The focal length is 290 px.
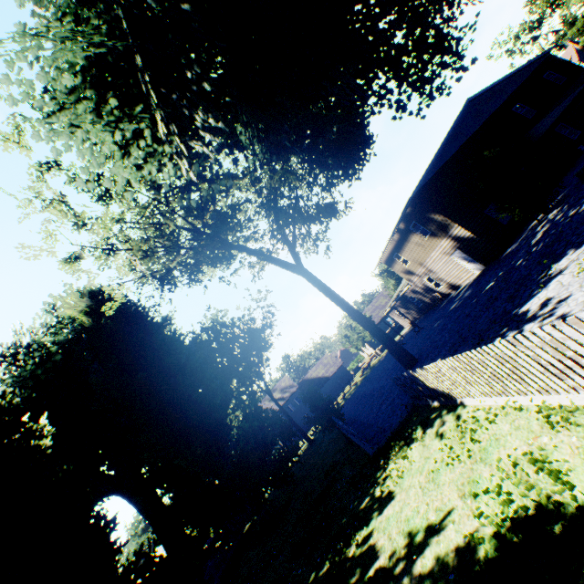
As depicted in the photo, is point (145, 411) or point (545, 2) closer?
point (145, 411)

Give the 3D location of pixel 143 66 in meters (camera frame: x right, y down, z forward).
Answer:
(-3.96, -6.04, 7.80)

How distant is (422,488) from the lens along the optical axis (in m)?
6.43

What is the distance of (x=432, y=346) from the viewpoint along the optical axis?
53.6 feet

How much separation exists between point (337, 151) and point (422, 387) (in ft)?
34.9

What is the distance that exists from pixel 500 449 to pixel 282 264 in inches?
654

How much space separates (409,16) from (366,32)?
13.8 feet

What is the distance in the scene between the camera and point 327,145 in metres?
13.8

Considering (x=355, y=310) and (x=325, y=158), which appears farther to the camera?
(x=355, y=310)

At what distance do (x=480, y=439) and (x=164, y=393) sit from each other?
22.0 metres

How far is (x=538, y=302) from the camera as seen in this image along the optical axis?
8453mm

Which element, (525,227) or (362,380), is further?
(362,380)

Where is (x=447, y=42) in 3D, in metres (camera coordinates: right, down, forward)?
(5.59, -8.96, 10.48)

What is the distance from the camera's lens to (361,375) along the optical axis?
137 feet

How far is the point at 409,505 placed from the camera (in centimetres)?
639

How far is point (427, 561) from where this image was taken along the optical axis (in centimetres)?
471

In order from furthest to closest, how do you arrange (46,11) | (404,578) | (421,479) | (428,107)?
1. (428,107)
2. (46,11)
3. (421,479)
4. (404,578)

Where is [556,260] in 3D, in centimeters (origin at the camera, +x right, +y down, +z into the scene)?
(884, -105, 977)

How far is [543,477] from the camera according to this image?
13.2ft

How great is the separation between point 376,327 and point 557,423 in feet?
43.5

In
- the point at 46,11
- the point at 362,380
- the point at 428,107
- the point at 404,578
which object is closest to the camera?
the point at 404,578

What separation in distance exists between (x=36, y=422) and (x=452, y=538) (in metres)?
28.3

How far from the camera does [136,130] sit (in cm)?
1132
